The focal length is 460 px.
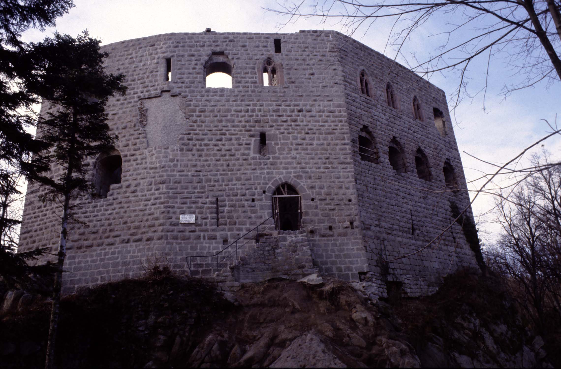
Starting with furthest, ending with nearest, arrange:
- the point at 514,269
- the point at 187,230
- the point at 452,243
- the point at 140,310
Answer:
the point at 514,269 > the point at 452,243 > the point at 187,230 > the point at 140,310

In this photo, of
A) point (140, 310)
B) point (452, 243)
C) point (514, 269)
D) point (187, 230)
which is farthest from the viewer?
point (514, 269)

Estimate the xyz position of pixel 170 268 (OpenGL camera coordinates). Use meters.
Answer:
(-2.86, -2.19, -12.02)

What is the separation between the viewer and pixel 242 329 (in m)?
10.3

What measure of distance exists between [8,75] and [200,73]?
6067mm

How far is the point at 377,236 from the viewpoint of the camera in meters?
13.4

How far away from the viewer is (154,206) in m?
12.9

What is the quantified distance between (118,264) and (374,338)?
271 inches

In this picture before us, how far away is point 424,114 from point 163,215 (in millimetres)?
11021

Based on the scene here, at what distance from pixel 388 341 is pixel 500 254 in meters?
14.1

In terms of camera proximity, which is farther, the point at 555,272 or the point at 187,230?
the point at 555,272

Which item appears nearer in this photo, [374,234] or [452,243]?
[374,234]

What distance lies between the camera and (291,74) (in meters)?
15.0

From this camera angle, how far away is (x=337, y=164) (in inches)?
546

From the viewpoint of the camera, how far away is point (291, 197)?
48.1 ft

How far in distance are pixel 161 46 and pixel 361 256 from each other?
9318 mm

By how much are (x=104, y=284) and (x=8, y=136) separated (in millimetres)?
4343

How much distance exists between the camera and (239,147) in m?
13.8

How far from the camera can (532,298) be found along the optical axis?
16891 millimetres

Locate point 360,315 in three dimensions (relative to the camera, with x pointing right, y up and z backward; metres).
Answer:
(1.82, -2.99, -10.59)

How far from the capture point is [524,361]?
12.4 meters

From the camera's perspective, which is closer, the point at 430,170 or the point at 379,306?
the point at 379,306

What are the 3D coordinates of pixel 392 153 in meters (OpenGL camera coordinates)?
(3.96, 1.09, -16.45)
